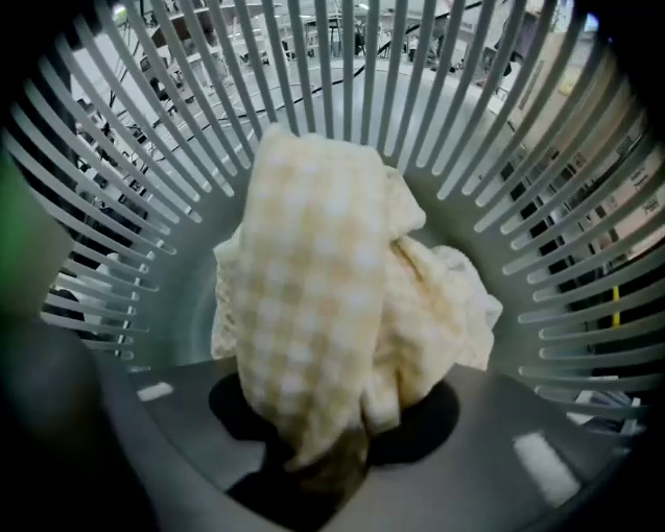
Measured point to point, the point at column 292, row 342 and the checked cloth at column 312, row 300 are 0.02 m apart.
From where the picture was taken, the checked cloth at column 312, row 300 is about 0.06 m away.
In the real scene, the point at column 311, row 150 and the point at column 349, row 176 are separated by 0.02 m, point to point.
